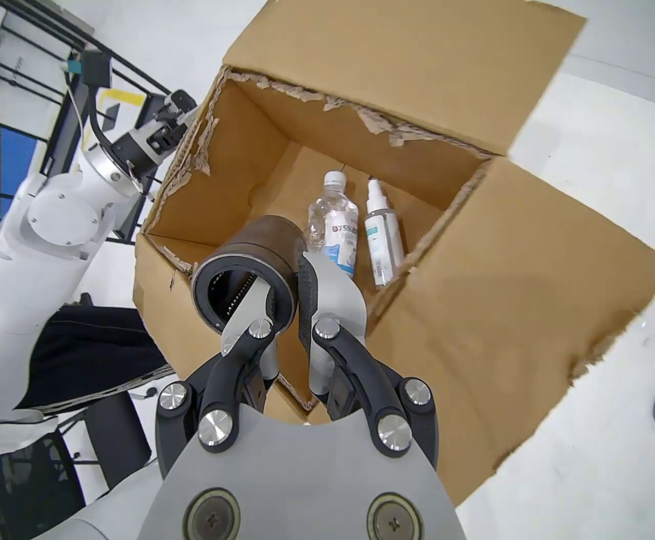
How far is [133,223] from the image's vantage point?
1.275 metres

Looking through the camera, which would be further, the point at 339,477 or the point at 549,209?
the point at 549,209

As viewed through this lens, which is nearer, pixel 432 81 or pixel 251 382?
pixel 251 382

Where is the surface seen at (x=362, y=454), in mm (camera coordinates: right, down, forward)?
(12, 43, 55)

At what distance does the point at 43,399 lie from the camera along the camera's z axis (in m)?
0.612

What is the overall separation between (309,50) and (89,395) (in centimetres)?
102.6

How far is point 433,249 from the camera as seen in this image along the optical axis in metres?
0.162

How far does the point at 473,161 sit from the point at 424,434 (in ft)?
0.576

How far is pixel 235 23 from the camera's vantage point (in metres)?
1.562

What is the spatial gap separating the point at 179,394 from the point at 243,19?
7.375 feet

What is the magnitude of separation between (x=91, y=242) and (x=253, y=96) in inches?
11.68

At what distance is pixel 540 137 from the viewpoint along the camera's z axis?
0.858ft

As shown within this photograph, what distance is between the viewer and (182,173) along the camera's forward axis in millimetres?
305

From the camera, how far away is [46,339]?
0.628 metres

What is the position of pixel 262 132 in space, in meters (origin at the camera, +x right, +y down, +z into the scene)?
(-0.073, -0.189, 0.352)

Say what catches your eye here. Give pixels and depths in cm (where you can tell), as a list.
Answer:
- open box (512, 287): 14.4 cm
- dark metal cylinder (255, 254): 11.5 cm
- white spray bottle (380, 241): 29.2 cm
- clear bottle (331, 225)

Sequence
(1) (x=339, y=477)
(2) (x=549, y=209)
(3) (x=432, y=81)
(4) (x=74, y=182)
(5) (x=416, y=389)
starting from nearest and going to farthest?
(1) (x=339, y=477) < (5) (x=416, y=389) < (2) (x=549, y=209) < (3) (x=432, y=81) < (4) (x=74, y=182)

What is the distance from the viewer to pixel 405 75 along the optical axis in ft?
0.583
